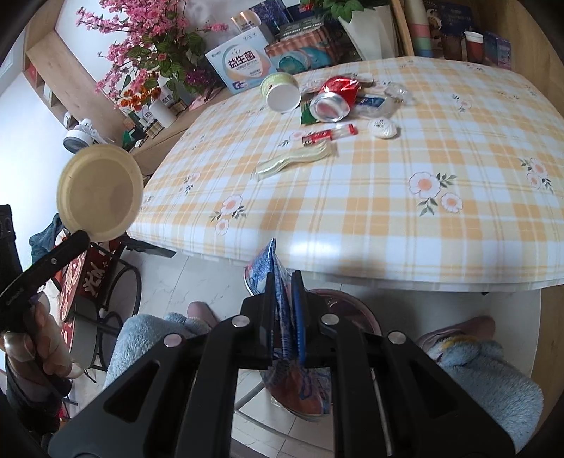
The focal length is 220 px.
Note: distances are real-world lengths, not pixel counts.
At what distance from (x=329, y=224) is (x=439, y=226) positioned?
0.121m

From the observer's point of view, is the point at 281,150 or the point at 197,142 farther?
the point at 197,142

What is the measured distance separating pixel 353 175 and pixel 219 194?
22.2 centimetres

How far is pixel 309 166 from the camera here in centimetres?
29.9

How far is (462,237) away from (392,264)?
0.081 metres

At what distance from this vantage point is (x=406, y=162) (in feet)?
0.761

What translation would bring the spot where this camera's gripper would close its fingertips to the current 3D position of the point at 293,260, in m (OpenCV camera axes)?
(0.011, 0.003, 0.114)

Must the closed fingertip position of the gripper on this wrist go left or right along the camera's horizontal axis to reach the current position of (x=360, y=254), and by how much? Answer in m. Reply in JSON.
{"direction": "right", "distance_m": 0.077}

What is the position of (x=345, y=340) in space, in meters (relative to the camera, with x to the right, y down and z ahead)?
(0.022, 0.040, 0.066)

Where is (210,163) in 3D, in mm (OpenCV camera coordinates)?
(-156, -134, 440)

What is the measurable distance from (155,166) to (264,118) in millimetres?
1304

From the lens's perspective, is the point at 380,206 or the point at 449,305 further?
the point at 449,305

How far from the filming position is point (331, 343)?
0.230 ft

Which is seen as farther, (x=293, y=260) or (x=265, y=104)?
(x=265, y=104)

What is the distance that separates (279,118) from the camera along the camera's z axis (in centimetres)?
42.3

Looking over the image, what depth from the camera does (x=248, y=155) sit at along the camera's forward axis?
0.387 m

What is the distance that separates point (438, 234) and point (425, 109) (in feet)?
0.773

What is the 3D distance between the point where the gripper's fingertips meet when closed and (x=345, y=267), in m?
0.105

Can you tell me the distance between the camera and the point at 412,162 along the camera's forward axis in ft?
0.749

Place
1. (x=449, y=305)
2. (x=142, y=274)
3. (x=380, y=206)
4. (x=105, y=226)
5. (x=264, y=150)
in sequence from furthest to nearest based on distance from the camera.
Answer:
(x=142, y=274), (x=449, y=305), (x=264, y=150), (x=380, y=206), (x=105, y=226)

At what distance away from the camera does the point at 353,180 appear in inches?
9.99

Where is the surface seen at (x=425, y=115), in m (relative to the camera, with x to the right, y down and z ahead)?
(0.228, -0.175, 0.257)

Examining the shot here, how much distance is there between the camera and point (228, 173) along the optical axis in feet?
1.253

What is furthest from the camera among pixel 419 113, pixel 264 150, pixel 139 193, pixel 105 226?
pixel 264 150

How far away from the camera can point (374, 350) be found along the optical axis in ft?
0.218

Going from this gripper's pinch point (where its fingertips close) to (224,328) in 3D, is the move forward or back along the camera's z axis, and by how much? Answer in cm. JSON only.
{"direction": "back", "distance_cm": 5.7}

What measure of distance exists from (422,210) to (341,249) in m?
0.098
